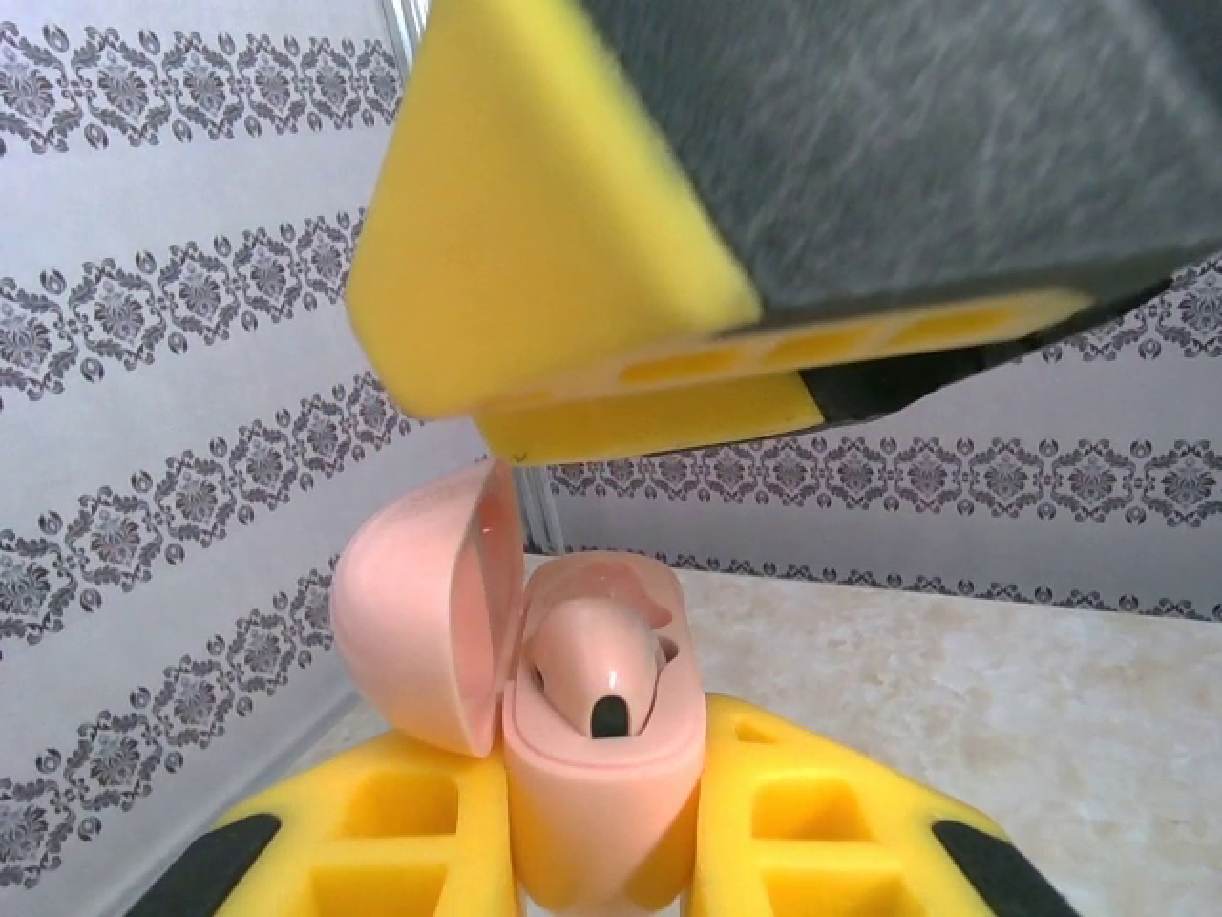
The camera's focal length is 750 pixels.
[request] What does the tiny pale-pink stemmed earbud at pixel <596, 654> measure across?
[reply] About 14mm across.
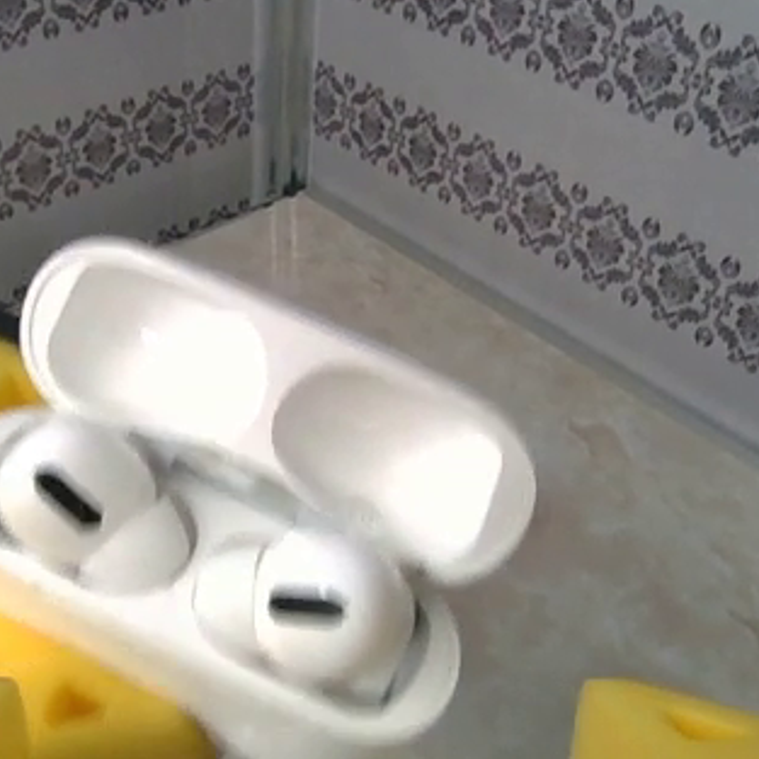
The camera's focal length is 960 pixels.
[request] What does the white earbud at pixel <311, 605> measure across?
[reply] About 14mm across.
